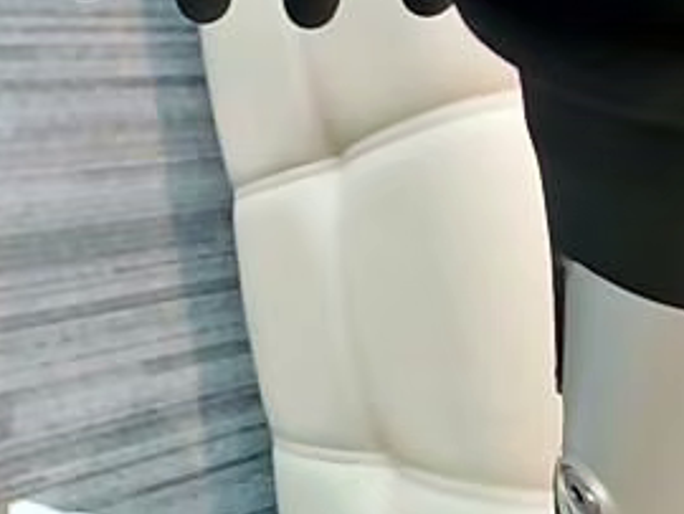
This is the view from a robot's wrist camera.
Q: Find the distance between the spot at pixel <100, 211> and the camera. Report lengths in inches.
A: 24.3 in
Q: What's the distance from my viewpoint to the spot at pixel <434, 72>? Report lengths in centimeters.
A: 39.5 cm
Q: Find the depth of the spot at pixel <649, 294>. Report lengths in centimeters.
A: 6.5 cm
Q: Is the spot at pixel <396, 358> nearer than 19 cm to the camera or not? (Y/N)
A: N
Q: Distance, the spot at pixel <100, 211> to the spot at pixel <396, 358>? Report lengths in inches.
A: 11.6 in
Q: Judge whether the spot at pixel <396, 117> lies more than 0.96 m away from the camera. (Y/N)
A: N
